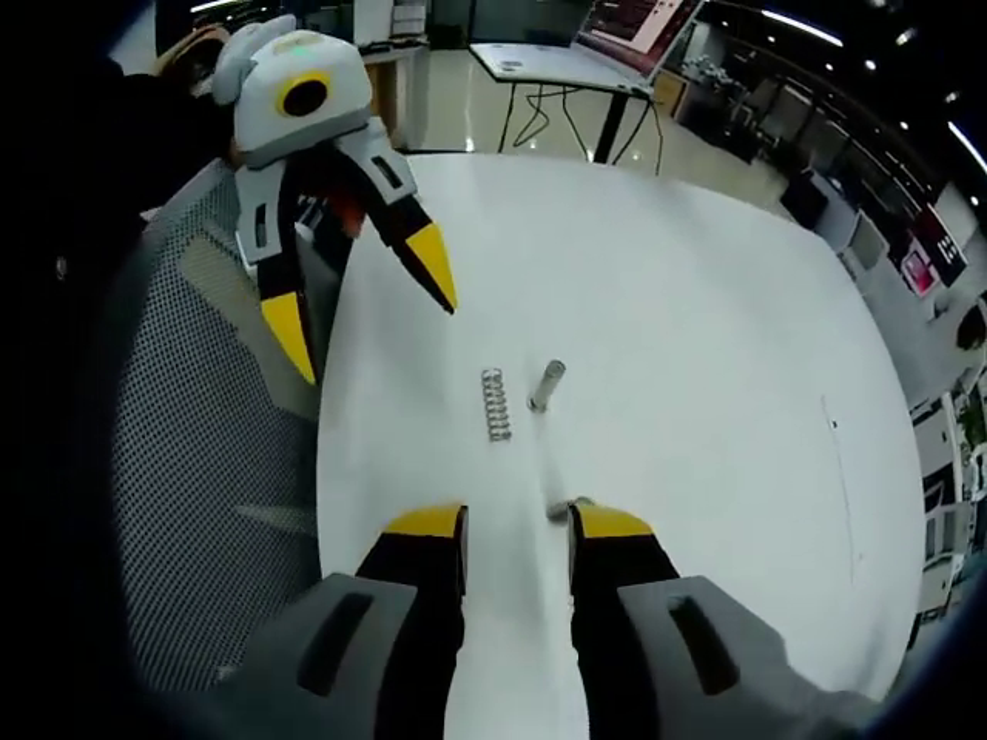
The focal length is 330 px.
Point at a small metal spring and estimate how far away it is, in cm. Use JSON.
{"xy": [491, 378], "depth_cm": 24.8}
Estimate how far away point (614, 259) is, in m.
0.340
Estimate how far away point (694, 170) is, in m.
2.345
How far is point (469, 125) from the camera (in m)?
2.038
